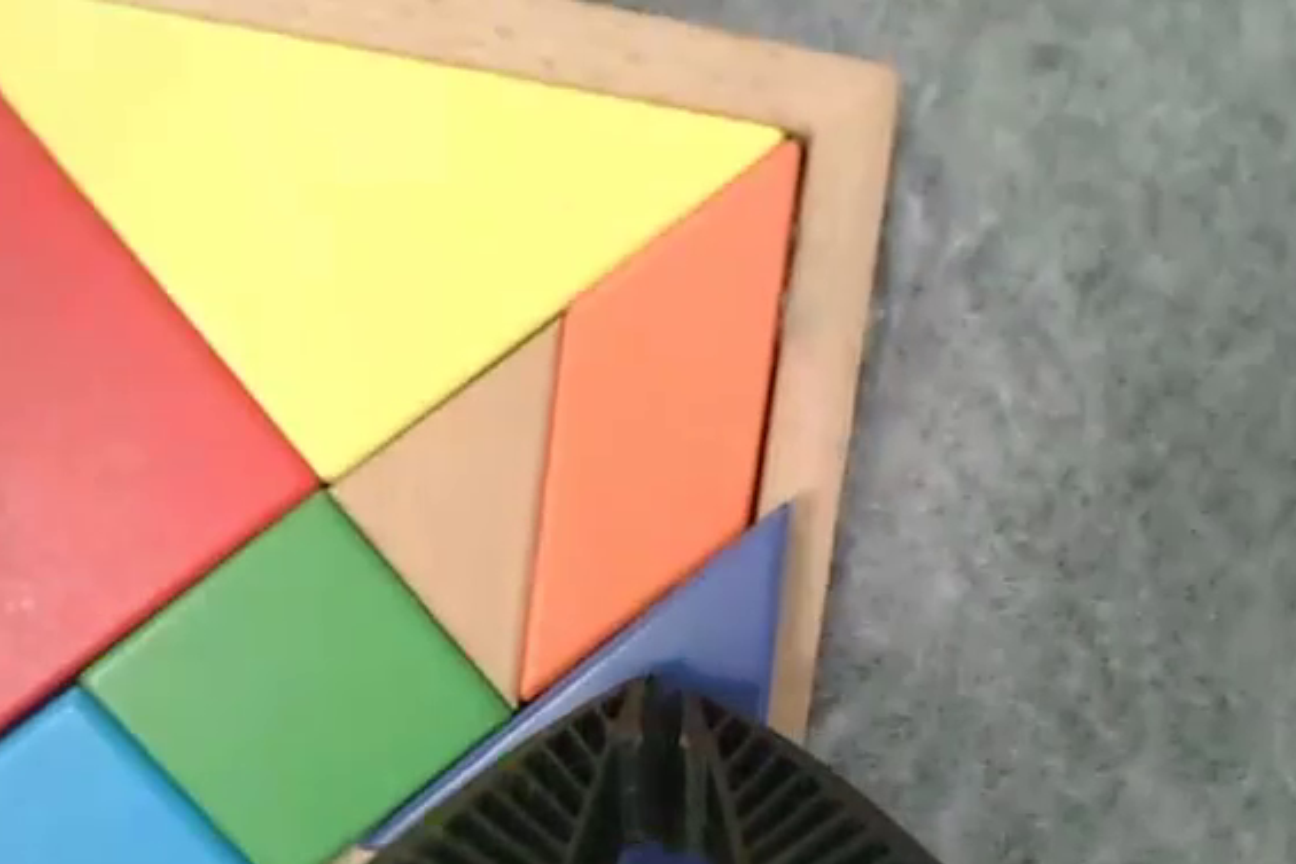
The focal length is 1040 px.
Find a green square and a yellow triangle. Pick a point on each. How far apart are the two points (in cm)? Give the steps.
Green square: at (292, 688), depth ≈ 12.7 cm
Yellow triangle: at (363, 218), depth ≈ 12.3 cm
Gap across the image ≈ 5.7 cm
Depth gap = 12.7 − 12.3 = 0.4 cm
Total distance = √(gap across the image² + depth gap²) = √(5.7² + 0.4²) = 5.7 cm
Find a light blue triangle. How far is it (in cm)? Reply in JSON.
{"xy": [83, 814], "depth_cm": 12.6}
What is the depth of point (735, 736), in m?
0.117
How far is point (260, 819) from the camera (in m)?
0.128
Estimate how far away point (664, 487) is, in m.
0.129
